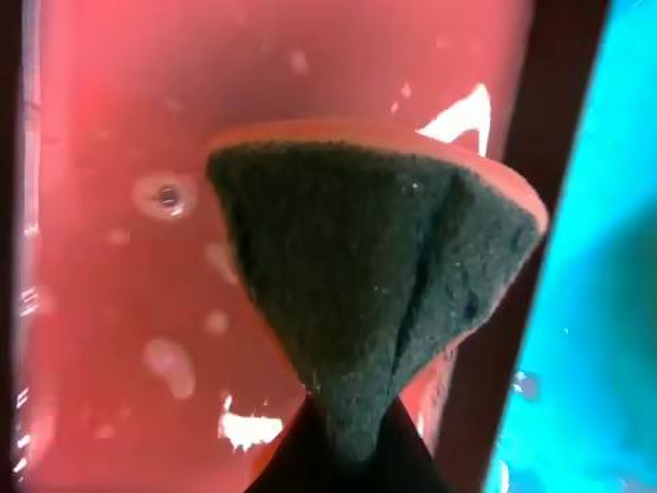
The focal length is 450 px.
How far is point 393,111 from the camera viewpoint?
16.3cm

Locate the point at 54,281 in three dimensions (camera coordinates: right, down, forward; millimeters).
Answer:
(-106, 14, 176)

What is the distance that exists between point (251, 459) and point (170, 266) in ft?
0.297

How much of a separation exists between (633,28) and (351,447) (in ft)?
0.597

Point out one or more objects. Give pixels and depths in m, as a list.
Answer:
- sponge [370,286]: 0.072 m

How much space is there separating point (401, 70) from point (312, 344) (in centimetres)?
12.2

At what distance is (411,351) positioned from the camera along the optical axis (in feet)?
0.245

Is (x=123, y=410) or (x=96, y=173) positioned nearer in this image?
(x=96, y=173)

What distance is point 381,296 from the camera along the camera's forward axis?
0.072 m

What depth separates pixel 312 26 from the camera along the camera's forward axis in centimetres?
15.7

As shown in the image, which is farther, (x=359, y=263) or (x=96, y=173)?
(x=96, y=173)

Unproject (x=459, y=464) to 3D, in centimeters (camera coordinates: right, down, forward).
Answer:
(5.2, 8.7, 17.4)

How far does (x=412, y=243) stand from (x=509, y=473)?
0.176 metres

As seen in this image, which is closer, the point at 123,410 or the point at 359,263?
the point at 359,263

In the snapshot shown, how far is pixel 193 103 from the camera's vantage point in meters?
0.163

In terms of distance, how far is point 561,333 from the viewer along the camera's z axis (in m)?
0.184

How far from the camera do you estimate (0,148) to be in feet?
0.506

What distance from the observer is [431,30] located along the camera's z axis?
158 millimetres
